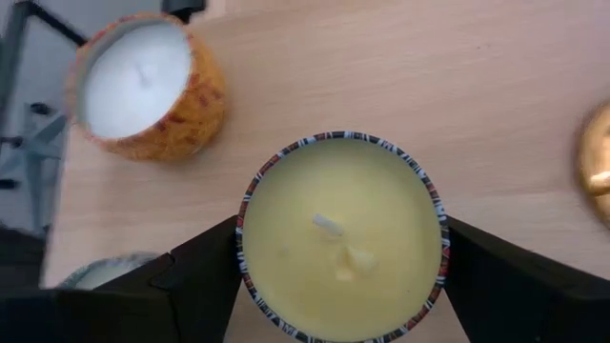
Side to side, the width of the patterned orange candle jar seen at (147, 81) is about 0.05 m.
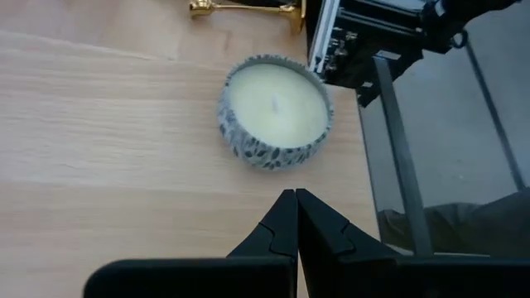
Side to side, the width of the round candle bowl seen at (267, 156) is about 0.06 m.
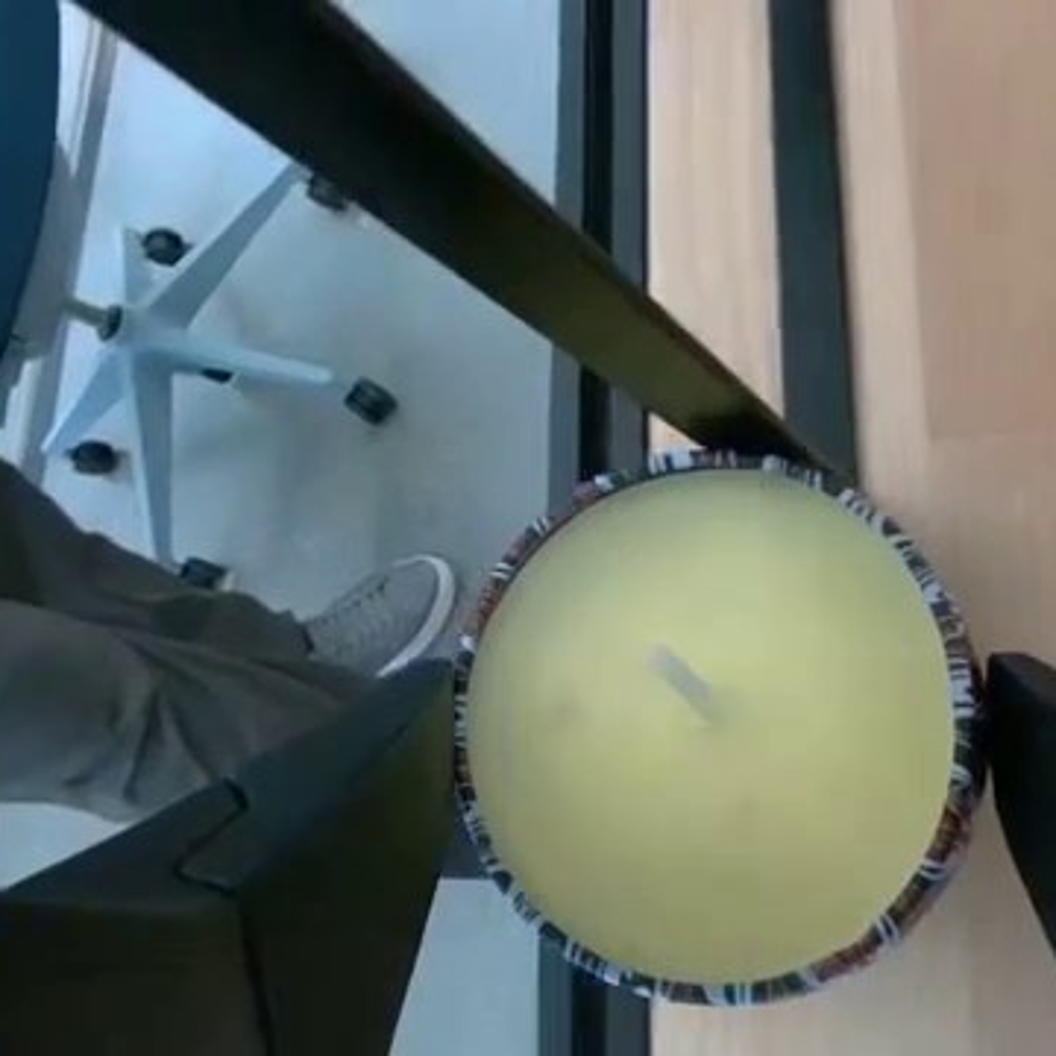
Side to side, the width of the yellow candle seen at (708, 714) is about 0.05 m.
